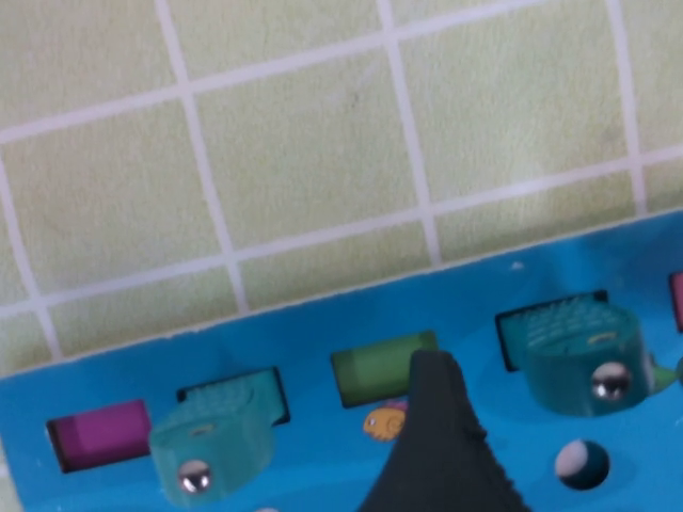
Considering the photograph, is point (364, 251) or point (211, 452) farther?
point (364, 251)

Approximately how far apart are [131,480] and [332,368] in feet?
0.18

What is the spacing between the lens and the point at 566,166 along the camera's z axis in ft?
0.47

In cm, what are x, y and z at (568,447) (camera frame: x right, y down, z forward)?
(5.3, 4.2, 14.8)

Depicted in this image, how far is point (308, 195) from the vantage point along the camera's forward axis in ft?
0.48

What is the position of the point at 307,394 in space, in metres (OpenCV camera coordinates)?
(-0.006, 0.030, 0.148)

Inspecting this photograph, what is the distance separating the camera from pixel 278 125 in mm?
145

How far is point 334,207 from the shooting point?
0.482ft

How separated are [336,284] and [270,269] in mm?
16

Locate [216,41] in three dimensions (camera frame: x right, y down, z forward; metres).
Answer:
(-0.026, -0.049, 0.143)

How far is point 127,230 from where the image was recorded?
150mm

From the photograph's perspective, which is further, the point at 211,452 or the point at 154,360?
the point at 154,360

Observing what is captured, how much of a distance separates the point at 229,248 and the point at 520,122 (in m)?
0.07

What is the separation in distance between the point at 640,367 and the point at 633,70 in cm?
6.6

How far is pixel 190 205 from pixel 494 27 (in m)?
0.08

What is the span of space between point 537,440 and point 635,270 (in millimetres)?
43

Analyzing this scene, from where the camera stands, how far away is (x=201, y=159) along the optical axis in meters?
0.15

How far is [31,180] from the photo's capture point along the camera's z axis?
0.490 ft

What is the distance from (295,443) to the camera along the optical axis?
15.0 cm

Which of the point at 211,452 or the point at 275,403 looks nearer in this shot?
the point at 211,452

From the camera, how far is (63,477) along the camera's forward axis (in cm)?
15.5
